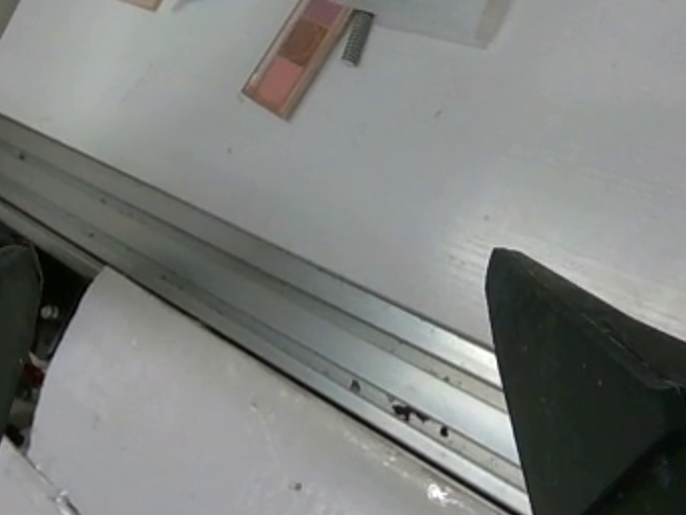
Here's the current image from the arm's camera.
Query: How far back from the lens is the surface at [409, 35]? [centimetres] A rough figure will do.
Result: 49 centimetres.
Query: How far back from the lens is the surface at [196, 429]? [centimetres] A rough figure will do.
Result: 49 centimetres.
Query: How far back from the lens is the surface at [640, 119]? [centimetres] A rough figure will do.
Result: 39 centimetres.
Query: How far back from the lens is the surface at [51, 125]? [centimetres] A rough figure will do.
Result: 69 centimetres.
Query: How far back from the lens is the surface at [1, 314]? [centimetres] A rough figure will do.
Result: 13 centimetres.
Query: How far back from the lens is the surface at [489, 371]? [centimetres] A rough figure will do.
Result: 40 centimetres.
